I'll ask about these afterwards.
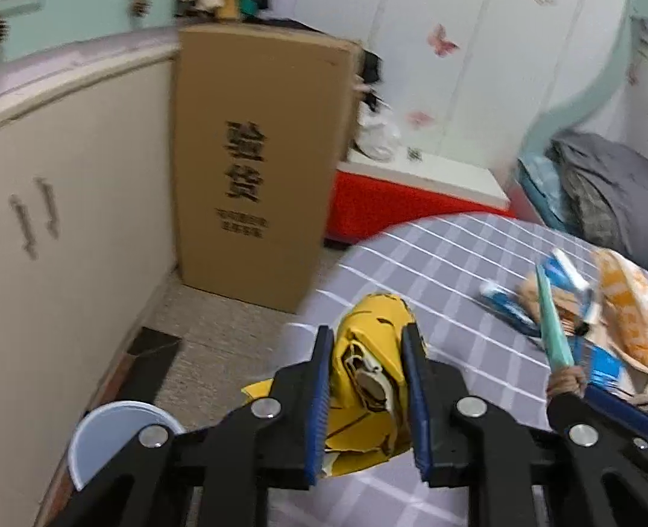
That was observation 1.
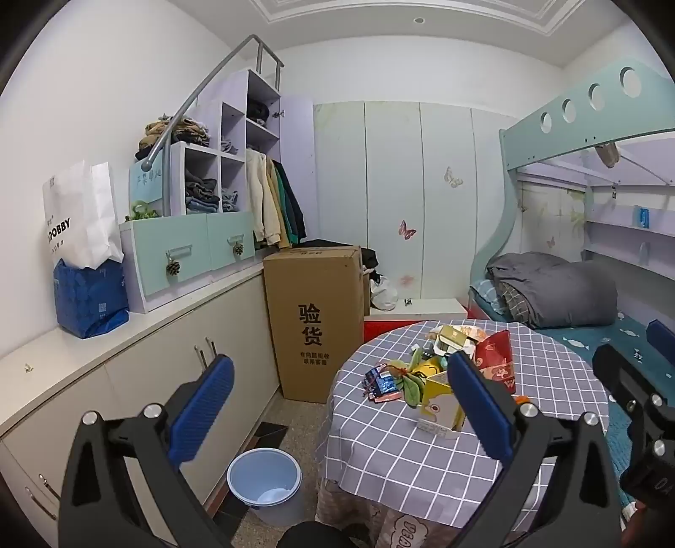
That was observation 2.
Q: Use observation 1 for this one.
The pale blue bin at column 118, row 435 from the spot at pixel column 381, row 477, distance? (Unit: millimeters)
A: Roughly 681 mm.
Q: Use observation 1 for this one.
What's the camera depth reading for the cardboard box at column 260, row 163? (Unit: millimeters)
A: Roughly 918 mm.
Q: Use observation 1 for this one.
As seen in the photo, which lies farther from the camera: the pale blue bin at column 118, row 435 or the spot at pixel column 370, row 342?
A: The pale blue bin at column 118, row 435.
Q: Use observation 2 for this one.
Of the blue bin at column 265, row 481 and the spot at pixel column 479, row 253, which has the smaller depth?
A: The blue bin at column 265, row 481.
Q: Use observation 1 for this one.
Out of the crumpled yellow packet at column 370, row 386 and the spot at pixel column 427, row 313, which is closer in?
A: The crumpled yellow packet at column 370, row 386.
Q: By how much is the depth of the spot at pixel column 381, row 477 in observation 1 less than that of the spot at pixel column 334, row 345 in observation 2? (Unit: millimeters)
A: 1069 mm.
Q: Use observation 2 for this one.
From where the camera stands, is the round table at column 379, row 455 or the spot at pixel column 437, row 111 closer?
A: The round table at column 379, row 455.
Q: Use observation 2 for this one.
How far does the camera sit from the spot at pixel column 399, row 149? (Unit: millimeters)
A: Roughly 1600 mm.
